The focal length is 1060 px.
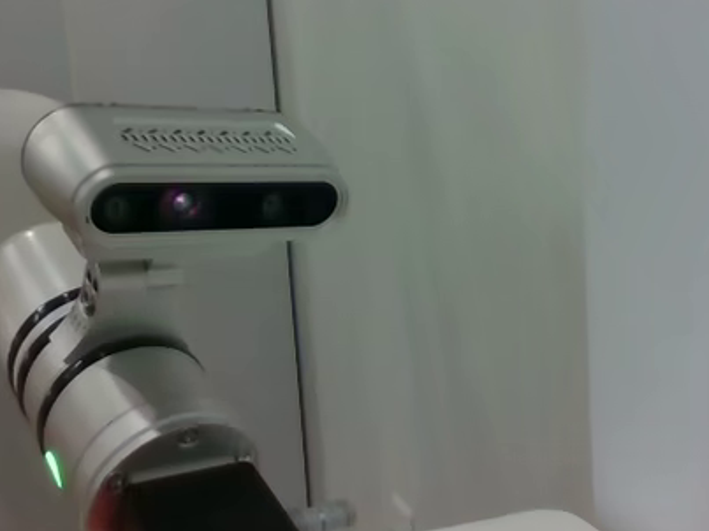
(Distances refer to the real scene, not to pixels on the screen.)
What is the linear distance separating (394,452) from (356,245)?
13.07 inches

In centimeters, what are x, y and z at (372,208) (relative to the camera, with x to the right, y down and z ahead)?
(2.7, -8.8, 162.9)

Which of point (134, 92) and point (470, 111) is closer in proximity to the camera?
point (470, 111)

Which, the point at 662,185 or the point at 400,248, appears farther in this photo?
the point at 400,248

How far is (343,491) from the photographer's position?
1.916 metres

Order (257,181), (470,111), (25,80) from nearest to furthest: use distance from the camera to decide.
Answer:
(257,181), (470,111), (25,80)

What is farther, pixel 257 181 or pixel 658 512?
pixel 658 512

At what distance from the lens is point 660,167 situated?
71.0cm

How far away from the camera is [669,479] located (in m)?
0.738

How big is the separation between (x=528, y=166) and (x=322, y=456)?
95.8 cm

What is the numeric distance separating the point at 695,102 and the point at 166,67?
1.349 m

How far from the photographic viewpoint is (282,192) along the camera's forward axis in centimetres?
28.3

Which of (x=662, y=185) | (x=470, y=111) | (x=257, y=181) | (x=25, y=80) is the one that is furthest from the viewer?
(x=25, y=80)

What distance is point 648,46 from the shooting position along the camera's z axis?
707 mm

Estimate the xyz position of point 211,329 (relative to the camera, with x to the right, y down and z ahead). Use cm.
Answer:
(-26.4, 11.9, 199.8)

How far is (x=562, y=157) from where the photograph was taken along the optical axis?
112.7cm

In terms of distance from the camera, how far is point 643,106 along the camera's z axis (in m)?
0.722

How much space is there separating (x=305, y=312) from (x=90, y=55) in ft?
1.927

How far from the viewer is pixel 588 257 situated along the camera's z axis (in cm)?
80.8

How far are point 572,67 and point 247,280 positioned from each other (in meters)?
1.023

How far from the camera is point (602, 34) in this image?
29.88 inches

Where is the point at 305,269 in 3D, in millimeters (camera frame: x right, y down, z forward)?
(-90, 8, 1942)

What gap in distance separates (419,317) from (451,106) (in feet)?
1.063
